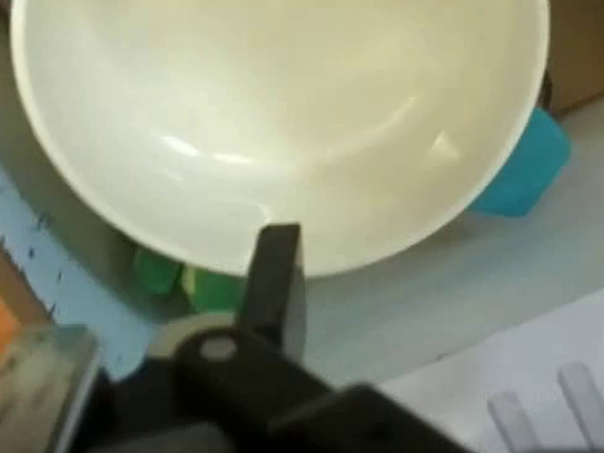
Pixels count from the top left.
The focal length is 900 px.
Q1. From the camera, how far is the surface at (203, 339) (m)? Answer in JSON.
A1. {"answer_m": 0.115}

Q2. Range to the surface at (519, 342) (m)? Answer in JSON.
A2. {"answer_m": 0.214}

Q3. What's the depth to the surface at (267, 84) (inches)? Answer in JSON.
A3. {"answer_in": 9.4}

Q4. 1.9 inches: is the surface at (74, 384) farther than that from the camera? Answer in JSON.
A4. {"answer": true}

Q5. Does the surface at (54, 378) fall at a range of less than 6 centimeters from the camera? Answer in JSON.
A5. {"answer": false}

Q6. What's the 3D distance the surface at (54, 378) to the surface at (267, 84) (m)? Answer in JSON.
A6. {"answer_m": 0.144}

